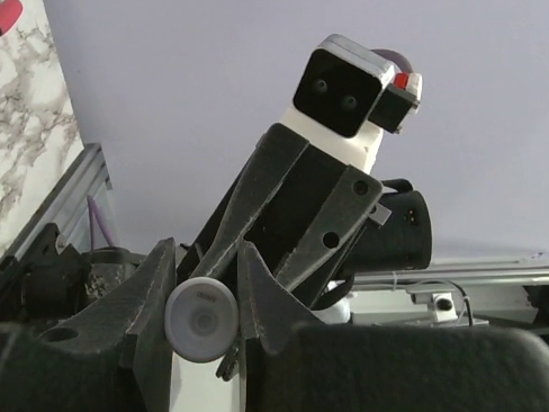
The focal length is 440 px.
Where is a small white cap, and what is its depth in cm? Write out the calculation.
Location: (203, 310)
Opposite edges: (201, 277), (201, 361)
Apparent size = 361 − 277 = 84 px
Physical size ≈ 2.0 cm
Distance from the camera = focal length × physical size ÷ apparent size = 440 × 2.0 ÷ 84 = 10.5 cm
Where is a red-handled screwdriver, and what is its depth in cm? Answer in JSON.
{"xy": [2, 17], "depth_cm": 46.8}
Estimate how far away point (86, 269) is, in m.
0.475
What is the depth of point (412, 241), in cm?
28.6
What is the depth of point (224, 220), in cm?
20.0
